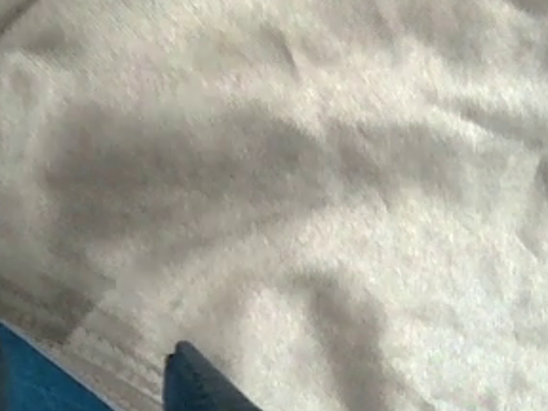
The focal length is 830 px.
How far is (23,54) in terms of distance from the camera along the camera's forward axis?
0.146 metres

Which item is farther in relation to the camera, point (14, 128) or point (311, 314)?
point (311, 314)

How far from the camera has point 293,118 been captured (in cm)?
17.4

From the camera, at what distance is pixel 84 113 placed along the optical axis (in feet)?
0.510

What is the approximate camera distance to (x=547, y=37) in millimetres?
185

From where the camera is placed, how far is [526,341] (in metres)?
0.225

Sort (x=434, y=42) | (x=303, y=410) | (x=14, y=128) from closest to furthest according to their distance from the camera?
(x=14, y=128), (x=434, y=42), (x=303, y=410)

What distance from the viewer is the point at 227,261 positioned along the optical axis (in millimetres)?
182

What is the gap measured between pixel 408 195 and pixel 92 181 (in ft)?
0.232

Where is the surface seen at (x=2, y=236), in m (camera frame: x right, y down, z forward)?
(-0.054, 0.006, 0.158)

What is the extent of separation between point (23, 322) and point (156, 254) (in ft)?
0.105

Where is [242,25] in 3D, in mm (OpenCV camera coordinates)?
(-7, -34, 161)

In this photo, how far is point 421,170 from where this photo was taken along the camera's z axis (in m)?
0.189

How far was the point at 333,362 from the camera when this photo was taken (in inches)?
8.04

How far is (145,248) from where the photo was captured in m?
0.172

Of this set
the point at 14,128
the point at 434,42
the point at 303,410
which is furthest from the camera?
the point at 303,410

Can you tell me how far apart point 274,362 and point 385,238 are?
0.126 ft

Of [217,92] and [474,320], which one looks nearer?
[217,92]

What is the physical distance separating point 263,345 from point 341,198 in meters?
0.039

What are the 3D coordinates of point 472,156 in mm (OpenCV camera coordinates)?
(41, -10, 192)

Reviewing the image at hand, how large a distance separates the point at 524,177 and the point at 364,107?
45mm

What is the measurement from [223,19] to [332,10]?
0.071 feet
